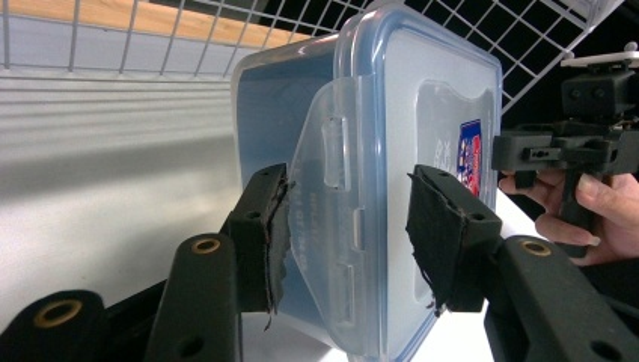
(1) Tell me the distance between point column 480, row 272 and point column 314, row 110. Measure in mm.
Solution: 63 mm.
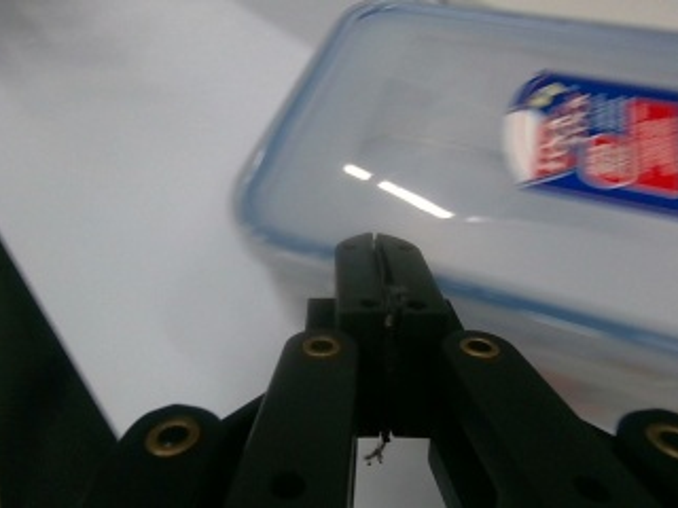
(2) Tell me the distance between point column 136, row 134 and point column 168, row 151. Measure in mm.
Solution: 24 mm.
